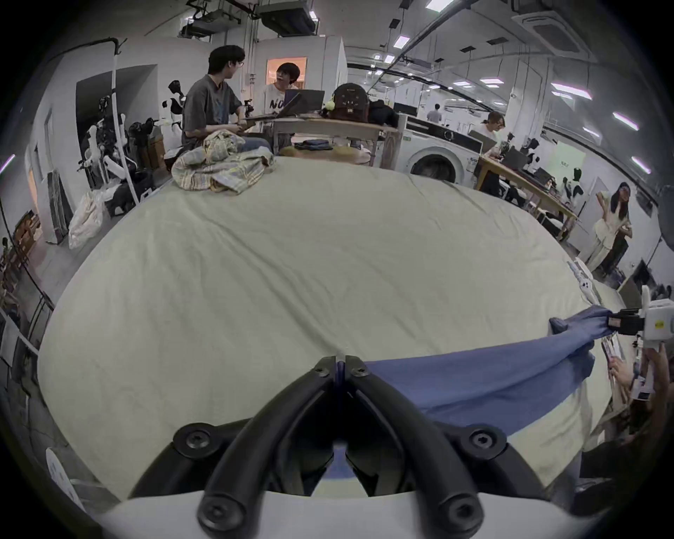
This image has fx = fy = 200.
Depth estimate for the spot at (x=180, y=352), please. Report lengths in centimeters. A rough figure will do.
19
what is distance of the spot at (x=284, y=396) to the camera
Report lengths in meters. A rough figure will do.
0.07
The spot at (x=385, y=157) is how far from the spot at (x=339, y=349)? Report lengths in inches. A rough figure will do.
57
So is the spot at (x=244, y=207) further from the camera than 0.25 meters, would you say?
Yes
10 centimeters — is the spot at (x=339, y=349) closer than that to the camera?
No
